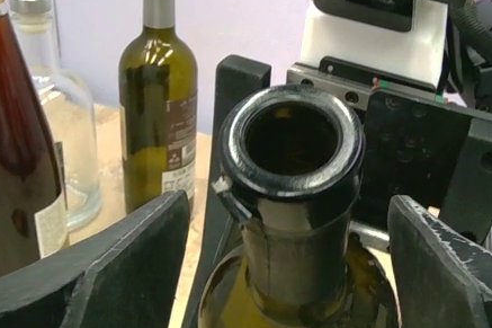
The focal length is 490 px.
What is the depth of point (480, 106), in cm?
26.2
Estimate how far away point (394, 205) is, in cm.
13.7
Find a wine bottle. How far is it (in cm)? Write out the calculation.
Position in the image: (157, 61)
Endpoints: (119, 78), (196, 78)
Size in pixels = 196 − 119 = 77 px
True size ≈ 7.1 cm
Depth = focal length × true size / size in pixels = 490 × 7.1 / 77 = 45.2 cm
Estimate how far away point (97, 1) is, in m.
0.774
